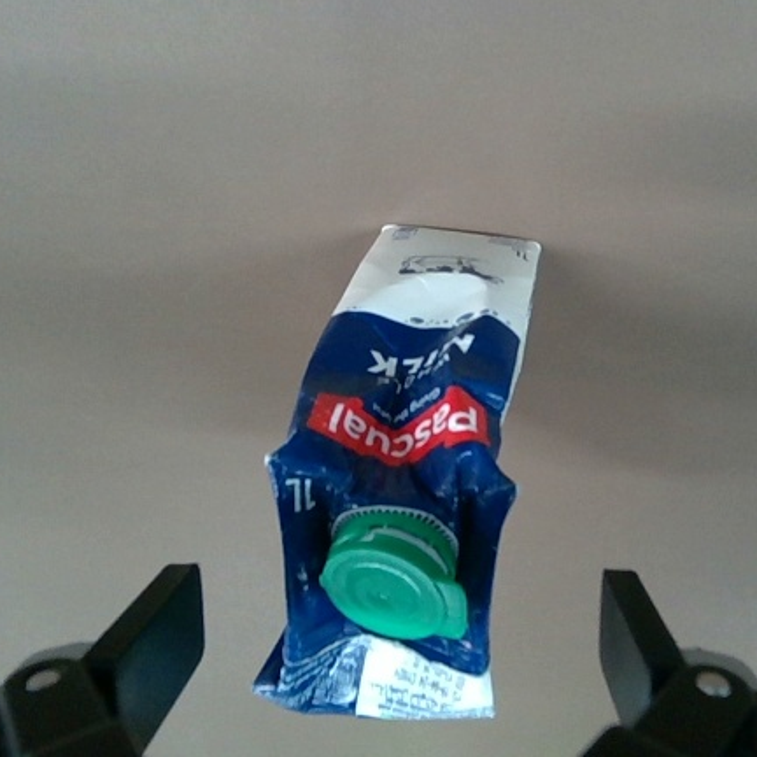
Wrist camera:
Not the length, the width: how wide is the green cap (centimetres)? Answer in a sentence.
The real-world width of the green cap is close to 3.0cm.
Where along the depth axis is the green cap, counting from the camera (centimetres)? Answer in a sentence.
Measured from the camera, the green cap is 14.9cm away.
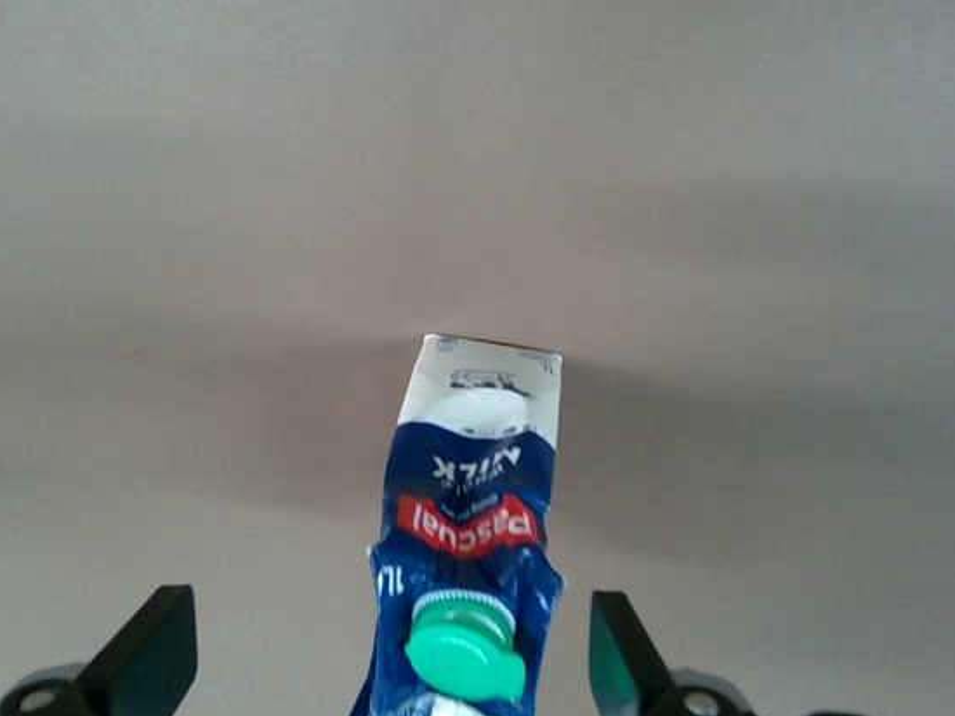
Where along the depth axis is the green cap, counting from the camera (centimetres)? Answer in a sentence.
Measured from the camera, the green cap is 18.8cm away.
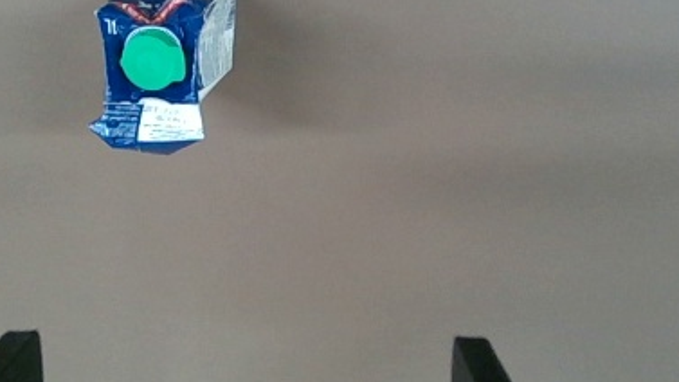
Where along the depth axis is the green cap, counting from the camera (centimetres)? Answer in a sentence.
Measured from the camera, the green cap is 37.0cm away.
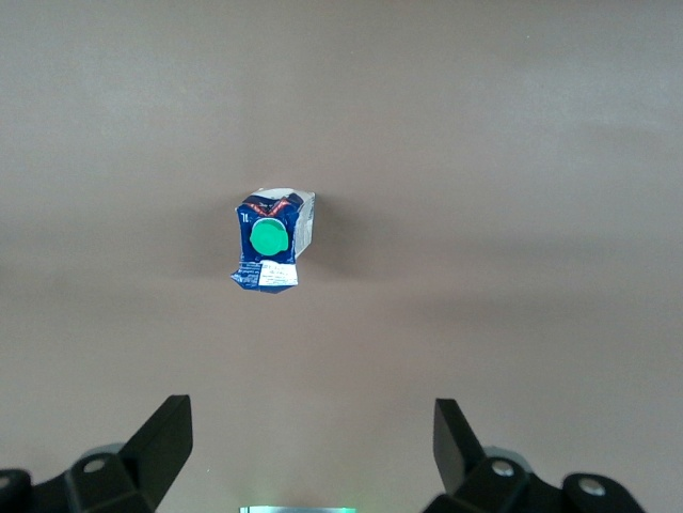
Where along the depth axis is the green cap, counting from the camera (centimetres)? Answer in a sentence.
Measured from the camera, the green cap is 37.1cm away.
